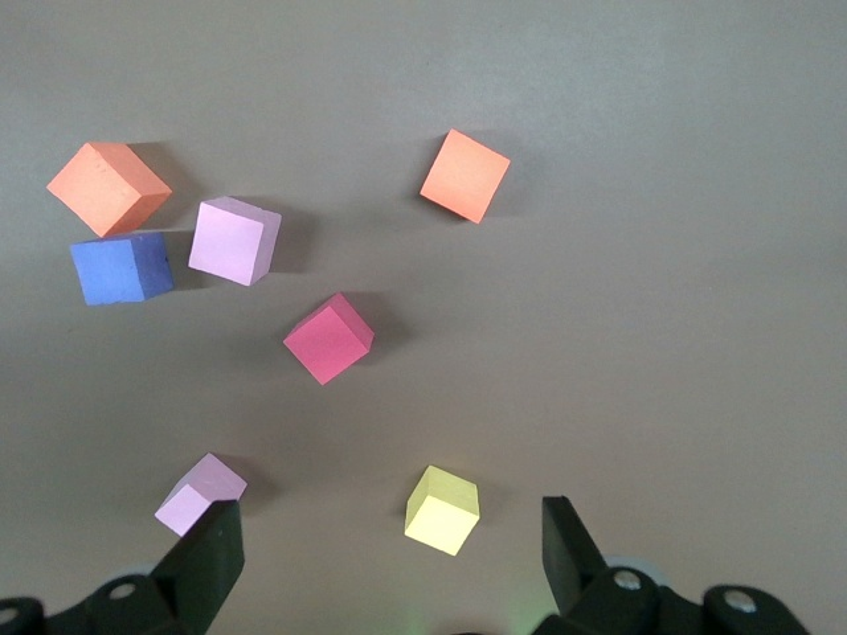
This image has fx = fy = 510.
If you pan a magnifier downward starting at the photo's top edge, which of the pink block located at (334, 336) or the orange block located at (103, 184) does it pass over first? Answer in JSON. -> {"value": "the orange block"}
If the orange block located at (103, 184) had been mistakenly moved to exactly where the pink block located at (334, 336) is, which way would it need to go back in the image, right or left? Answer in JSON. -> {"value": "left"}
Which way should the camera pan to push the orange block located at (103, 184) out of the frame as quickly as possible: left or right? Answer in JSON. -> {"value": "right"}
